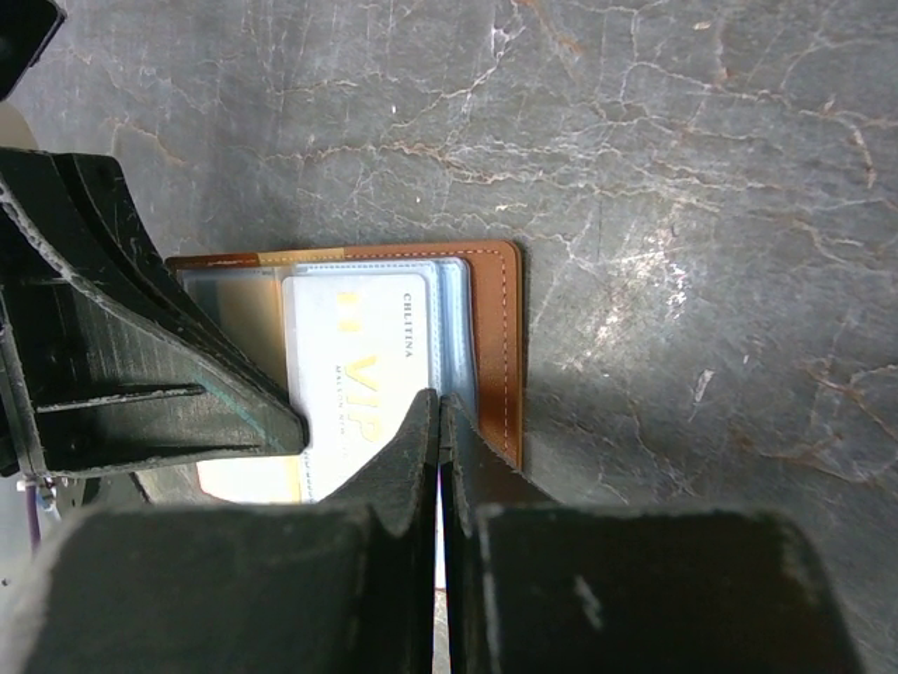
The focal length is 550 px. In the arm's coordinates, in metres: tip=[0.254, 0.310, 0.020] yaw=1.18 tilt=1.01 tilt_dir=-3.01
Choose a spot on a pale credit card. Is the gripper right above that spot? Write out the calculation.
Pale credit card: pixel (357, 326)
Where the gripper would land: (463, 398)
Error right in the image ≈ -0.029 m
Error up in the image ≈ 0.021 m
Image right, in the arm's axes = (cos(yaw), sin(yaw)) = (cos(1.18), sin(1.18)) = (0.381, 0.925)
Image up, in the arm's axes = (-sin(yaw), cos(yaw)) = (-0.925, 0.381)
Move = error right × image right + error up × image up = -0.029 × (0.381, 0.925) + 0.021 × (-0.925, 0.381) = (-0.030, -0.019) m
Target = tip + move = (0.254, 0.310) + (-0.030, -0.019) = (0.224, 0.291) m
Distance to move = √((-0.030)² + (-0.019)²) = 0.036 m
Lined up (within 0.02 m)? 0.036 ≥ 0.02, so no
